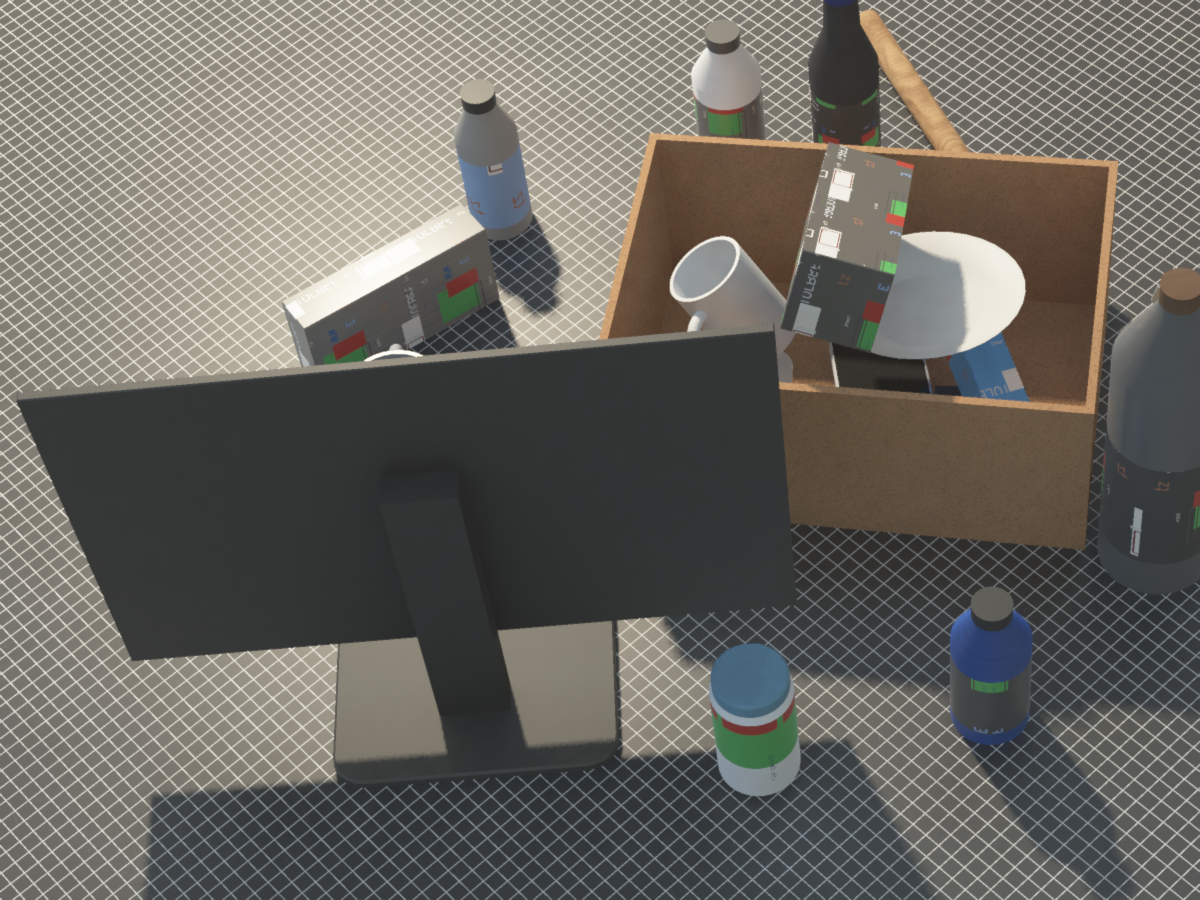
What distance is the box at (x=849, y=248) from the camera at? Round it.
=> 192 cm
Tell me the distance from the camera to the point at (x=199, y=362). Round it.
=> 225 cm
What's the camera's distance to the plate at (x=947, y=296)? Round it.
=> 206 cm
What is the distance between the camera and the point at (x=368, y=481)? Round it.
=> 180 cm
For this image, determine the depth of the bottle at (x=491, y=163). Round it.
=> 223 cm
